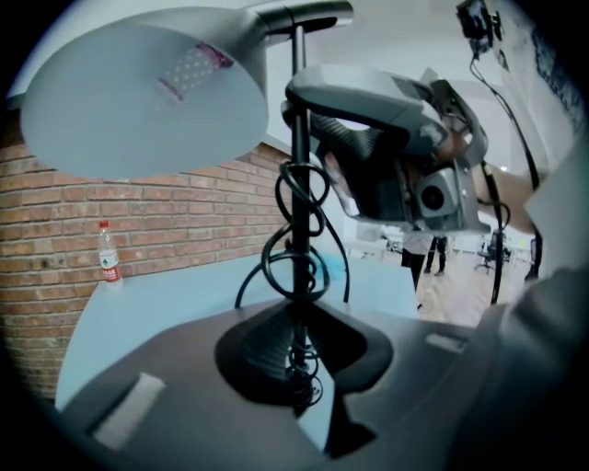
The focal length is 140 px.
lens-to-point (376,220) distance - 0.113 m
farther from camera (point (248,299) vs point (348,222)) - point (348,222)
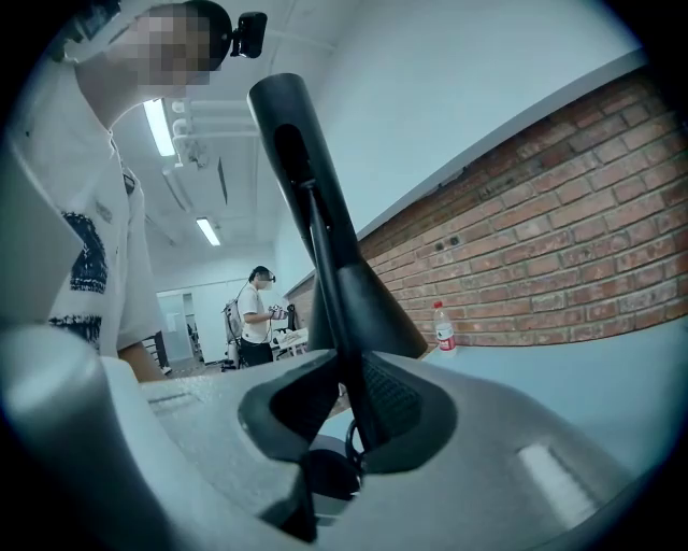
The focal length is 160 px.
lens-to-point (242,280) distance - 3.844 m
farther from camera (point (449,133) vs point (228,164)) - point (228,164)
